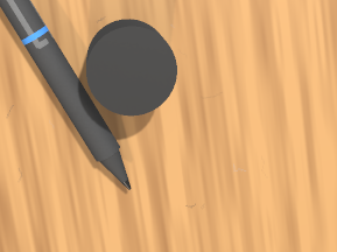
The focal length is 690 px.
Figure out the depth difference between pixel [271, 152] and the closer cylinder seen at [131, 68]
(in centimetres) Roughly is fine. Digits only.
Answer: 4
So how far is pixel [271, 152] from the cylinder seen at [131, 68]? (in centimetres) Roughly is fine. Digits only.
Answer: 6
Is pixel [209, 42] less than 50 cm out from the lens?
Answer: Yes.
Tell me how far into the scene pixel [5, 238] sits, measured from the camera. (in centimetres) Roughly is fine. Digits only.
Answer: 24
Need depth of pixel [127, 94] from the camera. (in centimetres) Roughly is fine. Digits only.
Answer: 21
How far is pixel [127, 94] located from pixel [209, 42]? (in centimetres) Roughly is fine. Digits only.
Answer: 4
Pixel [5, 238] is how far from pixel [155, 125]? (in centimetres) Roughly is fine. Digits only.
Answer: 7
